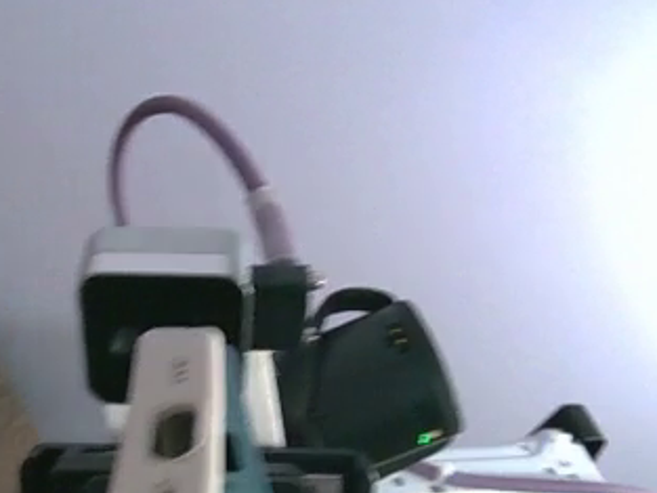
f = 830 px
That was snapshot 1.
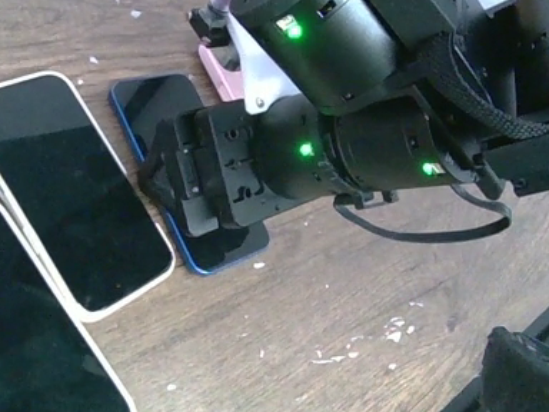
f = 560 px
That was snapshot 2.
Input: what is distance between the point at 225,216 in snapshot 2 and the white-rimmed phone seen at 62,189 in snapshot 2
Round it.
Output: Looks like 10cm.
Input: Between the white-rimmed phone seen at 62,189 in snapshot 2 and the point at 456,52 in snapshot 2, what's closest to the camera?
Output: Closer: the point at 456,52 in snapshot 2
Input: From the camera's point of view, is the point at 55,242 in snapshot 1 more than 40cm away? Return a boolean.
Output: True
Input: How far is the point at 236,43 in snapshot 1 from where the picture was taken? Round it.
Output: Close to 78cm.
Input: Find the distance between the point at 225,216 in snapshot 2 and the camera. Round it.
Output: 30cm or so.
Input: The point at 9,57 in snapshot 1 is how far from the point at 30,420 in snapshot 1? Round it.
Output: They're about 35cm apart.
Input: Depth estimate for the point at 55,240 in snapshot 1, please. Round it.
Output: It's about 78cm away.
